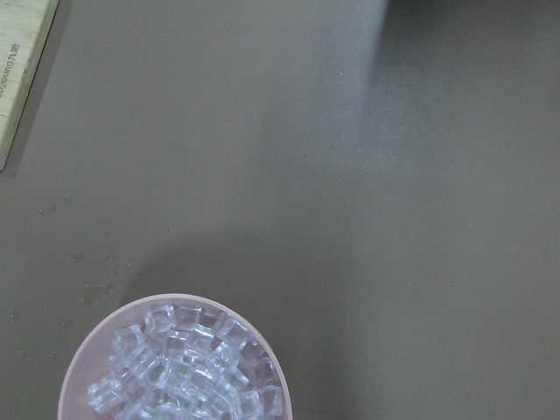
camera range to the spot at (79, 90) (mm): 499
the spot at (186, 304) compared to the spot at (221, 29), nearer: spot at (186, 304)
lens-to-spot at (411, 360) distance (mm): 397
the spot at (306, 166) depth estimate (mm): 442
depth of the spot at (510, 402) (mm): 378
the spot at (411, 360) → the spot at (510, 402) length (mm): 95
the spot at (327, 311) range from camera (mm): 415
